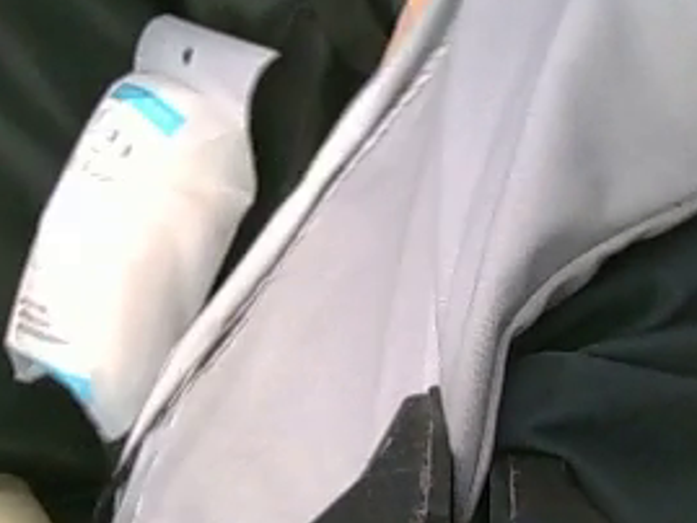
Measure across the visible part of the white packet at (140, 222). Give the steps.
True size ≈ 15.9 cm
Opposite edges: (61, 382), (234, 37)
Apparent size = √((234 − 61)² + (382 − 37)²) = 386 px
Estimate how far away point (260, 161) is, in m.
0.422
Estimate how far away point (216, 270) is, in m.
0.399
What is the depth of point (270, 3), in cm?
44.1
